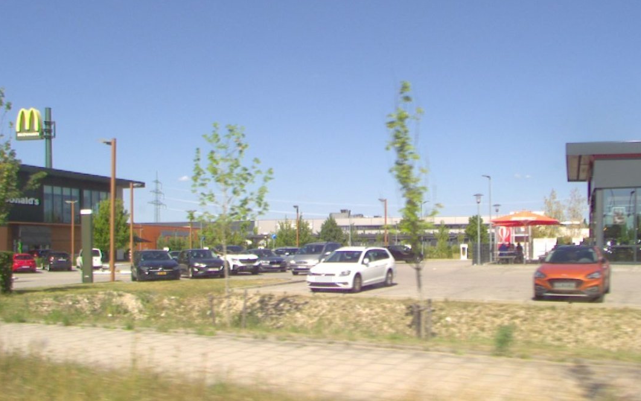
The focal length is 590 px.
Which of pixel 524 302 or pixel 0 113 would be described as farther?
pixel 0 113

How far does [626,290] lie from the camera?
19.2 meters

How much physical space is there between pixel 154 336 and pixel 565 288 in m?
10.8

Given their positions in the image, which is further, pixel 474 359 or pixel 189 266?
pixel 189 266

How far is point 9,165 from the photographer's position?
61.5 feet

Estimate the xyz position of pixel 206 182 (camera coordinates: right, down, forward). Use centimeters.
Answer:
(-290, -44, 1535)

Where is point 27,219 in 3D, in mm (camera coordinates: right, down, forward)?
(-28986, 1899, 59568)

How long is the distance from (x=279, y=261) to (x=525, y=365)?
1146 inches

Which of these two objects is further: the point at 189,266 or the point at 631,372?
the point at 189,266

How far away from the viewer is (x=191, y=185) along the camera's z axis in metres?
15.3

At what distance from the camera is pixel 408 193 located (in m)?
12.1

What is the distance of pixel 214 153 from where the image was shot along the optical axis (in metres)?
15.6

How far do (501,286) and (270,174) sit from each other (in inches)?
427

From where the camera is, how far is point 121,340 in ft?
31.6

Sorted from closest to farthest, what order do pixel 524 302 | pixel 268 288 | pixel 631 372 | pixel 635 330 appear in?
pixel 631 372, pixel 635 330, pixel 524 302, pixel 268 288

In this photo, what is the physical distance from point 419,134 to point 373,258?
9160mm

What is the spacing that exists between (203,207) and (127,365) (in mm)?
8795

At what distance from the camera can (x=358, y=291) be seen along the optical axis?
19.8m

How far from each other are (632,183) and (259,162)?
954 inches

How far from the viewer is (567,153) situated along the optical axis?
3284 cm

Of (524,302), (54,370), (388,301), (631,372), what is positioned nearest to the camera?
(631,372)

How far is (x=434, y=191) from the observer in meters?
12.1

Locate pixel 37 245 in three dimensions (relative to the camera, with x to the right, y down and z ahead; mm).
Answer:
(-28565, 4407, 60383)
